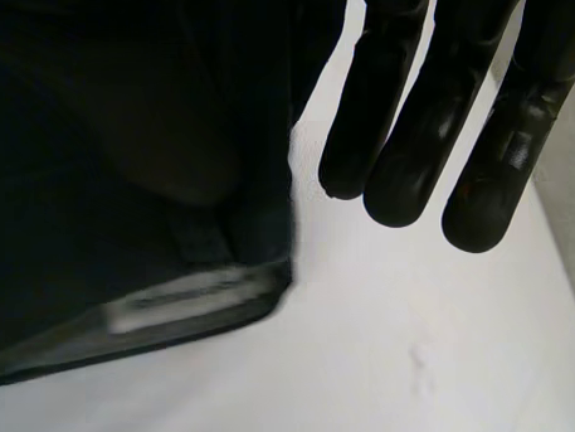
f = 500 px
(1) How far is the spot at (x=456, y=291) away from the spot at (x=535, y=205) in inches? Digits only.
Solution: 11.1
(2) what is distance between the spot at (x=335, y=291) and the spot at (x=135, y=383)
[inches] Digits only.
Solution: 5.1
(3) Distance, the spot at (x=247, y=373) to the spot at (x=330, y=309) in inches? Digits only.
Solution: 2.7
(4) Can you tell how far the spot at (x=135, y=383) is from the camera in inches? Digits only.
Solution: 7.7
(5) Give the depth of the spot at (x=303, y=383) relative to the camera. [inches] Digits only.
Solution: 10.0
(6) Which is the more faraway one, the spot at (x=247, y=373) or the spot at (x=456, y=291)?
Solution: spot at (x=456, y=291)
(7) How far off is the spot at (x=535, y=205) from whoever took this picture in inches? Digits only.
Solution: 23.4
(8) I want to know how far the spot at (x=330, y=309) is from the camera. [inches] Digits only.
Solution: 11.1
